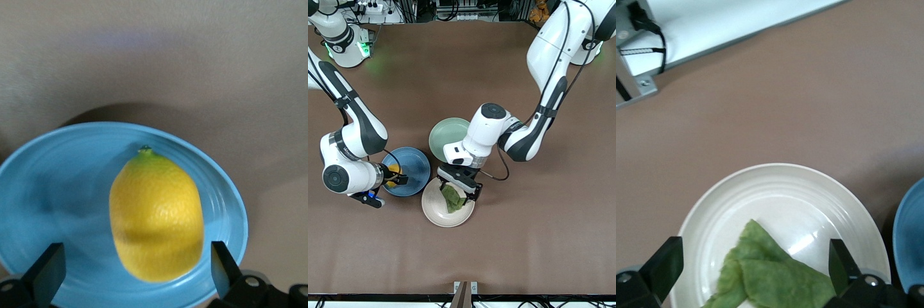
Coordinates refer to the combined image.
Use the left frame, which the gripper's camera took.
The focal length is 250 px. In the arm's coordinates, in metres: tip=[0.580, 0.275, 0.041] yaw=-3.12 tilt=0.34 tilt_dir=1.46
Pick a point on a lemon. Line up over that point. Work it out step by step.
Lemon: pixel (156, 214)
Going straight down, the gripper lands at: (138, 245)
Offset right in the picture ≈ 0.013 m
Offset up in the picture ≈ 0.032 m
Picture right, in the arm's axes = (cos(yaw), sin(yaw)) = (cos(-3.12), sin(-3.12)) = (-1.000, -0.022)
Picture up, in the arm's axes = (-sin(yaw), cos(yaw)) = (0.022, -1.000)
Move = offset right × picture right + offset up × picture up = 0.013 × (-1.000, -0.022) + 0.032 × (0.022, -1.000) = (-0.012, -0.032) m
New position = tip + move = (0.580, 0.275) + (-0.012, -0.032) = (0.568, 0.243) m
Length of the move = √((-0.012)² + (-0.032)²) = 0.034 m
Lined up to begin with (within 0.02 m)? 0.034 ≥ 0.02, so no
